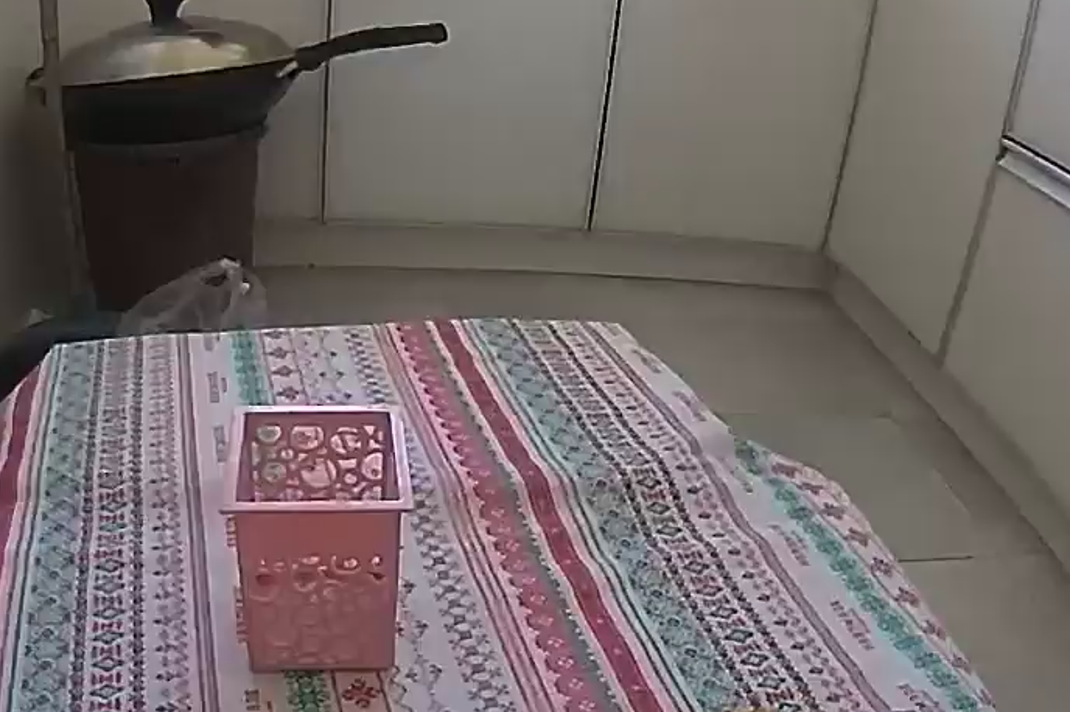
Width-wise, the pink lattice holder near column 313, row 593 comes in at 6.9 centimetres.
The estimate for the length of the pink lattice holder near column 313, row 593 is 12.0 centimetres.
